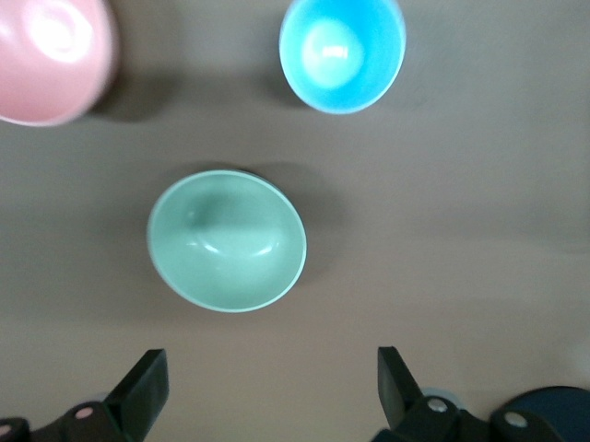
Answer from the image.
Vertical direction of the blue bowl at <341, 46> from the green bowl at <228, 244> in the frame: up
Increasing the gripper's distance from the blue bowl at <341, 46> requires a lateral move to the left.
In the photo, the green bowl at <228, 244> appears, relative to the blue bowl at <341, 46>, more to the left.
